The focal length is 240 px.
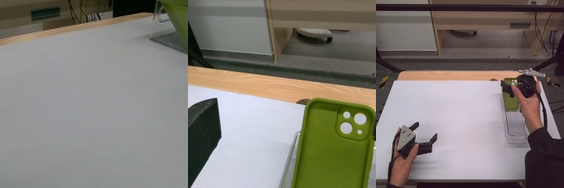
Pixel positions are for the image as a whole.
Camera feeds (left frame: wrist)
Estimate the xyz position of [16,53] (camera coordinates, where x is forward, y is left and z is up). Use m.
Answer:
(0.380, 0.129, 0.068)

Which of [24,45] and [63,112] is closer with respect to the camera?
[63,112]

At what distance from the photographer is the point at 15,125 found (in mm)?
228

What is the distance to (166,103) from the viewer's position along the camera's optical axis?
0.28 m

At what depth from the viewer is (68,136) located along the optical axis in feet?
0.73

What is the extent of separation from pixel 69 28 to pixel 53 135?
40.0 cm

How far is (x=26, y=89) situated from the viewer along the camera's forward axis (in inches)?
11.38

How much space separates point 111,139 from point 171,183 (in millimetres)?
61

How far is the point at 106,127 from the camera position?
0.781 ft

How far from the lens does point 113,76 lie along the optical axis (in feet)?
1.08

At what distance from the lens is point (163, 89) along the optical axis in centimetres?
30.9

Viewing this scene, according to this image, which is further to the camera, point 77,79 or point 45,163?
point 77,79

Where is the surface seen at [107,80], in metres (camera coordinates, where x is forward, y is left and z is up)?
(0.319, -0.017, 0.018)

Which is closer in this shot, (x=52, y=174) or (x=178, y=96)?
(x=52, y=174)

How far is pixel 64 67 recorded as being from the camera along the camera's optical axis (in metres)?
0.35

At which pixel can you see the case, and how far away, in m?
[186, 10], 0.393 m

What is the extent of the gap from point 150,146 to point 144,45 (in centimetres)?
25.5

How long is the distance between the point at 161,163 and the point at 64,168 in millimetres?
81
